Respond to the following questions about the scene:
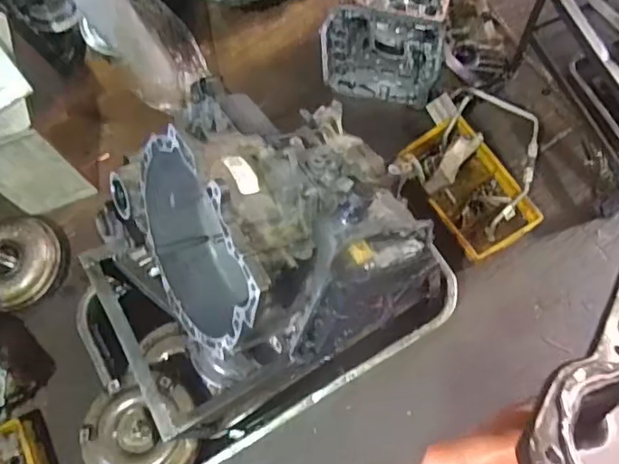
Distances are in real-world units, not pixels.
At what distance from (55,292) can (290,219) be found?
3.399 ft

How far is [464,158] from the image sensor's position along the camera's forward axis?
4.502 feet

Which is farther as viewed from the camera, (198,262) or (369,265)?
(198,262)

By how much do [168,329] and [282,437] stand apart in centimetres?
37.6

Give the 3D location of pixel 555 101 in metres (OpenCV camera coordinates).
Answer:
(0.663, -0.350, 1.474)

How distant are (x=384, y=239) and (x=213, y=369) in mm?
564

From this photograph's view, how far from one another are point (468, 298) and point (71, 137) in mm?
1290

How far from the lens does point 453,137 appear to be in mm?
1463

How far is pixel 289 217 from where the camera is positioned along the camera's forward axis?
2.696ft

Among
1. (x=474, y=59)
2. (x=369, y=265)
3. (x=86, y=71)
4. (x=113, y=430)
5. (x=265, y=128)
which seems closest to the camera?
(x=369, y=265)

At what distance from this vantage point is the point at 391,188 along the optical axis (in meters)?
0.911

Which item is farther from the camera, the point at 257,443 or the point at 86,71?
the point at 86,71

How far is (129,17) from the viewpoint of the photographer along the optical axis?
4.812 ft

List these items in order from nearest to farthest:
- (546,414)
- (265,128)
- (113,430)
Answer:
1. (546,414)
2. (265,128)
3. (113,430)

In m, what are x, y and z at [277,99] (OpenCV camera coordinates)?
(-0.087, -0.383, 1.661)

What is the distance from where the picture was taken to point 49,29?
5.950 feet

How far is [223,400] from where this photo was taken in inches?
42.96

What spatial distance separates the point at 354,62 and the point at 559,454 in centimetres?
151.9

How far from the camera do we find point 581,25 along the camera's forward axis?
47.56 inches

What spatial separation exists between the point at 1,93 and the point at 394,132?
1.005 metres

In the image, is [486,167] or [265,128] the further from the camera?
[486,167]

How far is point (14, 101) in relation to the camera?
1.446 metres

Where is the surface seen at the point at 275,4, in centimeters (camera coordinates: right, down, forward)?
(-10.0, -71.8, 183.1)
